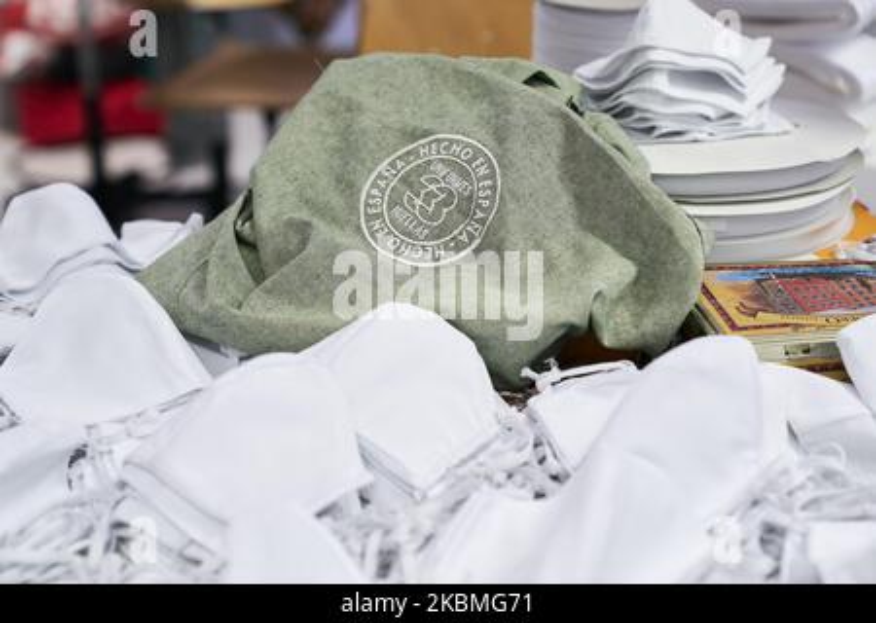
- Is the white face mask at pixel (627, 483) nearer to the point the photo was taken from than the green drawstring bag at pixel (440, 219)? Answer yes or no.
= yes
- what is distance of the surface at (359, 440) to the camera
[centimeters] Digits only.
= 93.0
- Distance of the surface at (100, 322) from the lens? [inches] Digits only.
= 39.8
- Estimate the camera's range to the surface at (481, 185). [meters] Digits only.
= 1.076
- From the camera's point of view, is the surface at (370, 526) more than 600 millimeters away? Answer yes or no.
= yes
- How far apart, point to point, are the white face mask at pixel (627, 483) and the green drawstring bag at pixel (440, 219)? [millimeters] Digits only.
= 284
